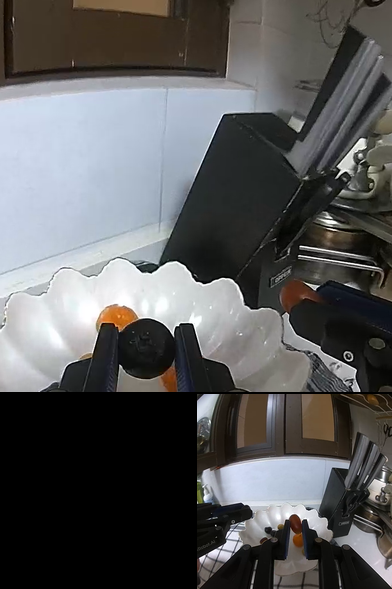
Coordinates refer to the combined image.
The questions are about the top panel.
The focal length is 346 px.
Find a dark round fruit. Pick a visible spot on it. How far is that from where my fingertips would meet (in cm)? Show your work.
Where the fingertips would meet: pixel (145, 335), depth: about 13.1 cm
Dark round fruit: pixel (147, 348), depth: about 11.4 cm
Ahead = object depth - fingertip depth = 11.4 - 13.1 = -1.7 cm
Right of the fingertips: about 0.1 cm
Down from the fingertips: about 0.0 cm
Distance = sqrt(ahead^2 + right^2 + down^2) = sqrt((-1.7)^2 + 0.1^2 + 0.0^2) = 1.7 cm
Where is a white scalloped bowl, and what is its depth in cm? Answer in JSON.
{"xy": [38, 330], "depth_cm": 32.3}
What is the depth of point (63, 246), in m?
0.402
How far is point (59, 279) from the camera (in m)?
0.351
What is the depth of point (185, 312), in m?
0.365
